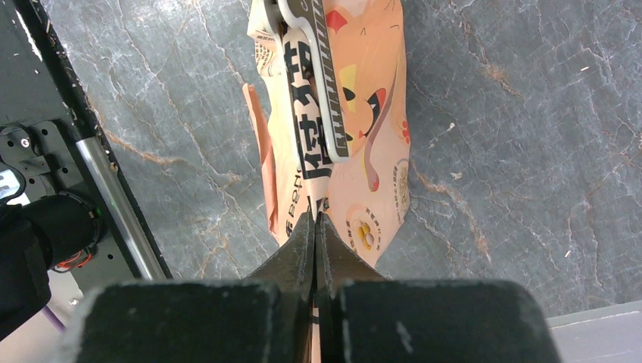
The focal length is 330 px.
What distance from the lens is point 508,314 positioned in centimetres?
3.2

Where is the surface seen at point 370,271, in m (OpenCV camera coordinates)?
(0.013, 0.023, 0.085)

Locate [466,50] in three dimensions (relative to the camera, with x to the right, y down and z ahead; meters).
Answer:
(0.127, -0.114, 0.280)

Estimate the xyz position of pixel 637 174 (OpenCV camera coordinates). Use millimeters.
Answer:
(295, -7, 300)

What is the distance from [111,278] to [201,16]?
0.295 meters

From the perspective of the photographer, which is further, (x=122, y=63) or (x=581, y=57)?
(x=122, y=63)

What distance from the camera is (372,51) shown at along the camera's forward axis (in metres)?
0.193

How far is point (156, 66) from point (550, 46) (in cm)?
35.0

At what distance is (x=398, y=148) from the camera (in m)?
0.246

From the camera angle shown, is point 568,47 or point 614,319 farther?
point 614,319

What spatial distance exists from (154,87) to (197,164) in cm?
8.2

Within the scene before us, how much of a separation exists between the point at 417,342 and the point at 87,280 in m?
0.441

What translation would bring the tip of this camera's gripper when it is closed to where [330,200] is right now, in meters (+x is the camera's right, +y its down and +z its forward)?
(0.007, -0.008, 0.014)

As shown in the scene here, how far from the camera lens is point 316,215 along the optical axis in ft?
0.435

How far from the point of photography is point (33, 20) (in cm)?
30.0

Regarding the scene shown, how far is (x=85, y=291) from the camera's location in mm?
369

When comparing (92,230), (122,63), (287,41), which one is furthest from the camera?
(92,230)

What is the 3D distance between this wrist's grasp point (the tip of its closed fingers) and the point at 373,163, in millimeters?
79

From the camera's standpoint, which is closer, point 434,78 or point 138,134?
point 434,78

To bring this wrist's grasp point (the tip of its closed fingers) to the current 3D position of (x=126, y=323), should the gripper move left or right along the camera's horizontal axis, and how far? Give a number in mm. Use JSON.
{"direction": "left", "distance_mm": 17}

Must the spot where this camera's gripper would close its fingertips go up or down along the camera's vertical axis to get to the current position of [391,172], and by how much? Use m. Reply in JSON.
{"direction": "up", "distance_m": 0.024}

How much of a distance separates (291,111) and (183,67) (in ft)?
0.727

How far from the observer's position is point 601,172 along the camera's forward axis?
0.990ft

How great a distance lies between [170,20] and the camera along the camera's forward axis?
289 mm

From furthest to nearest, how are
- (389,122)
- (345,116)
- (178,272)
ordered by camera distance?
(178,272), (389,122), (345,116)

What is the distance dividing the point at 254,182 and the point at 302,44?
0.215 metres

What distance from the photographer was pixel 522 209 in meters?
0.317
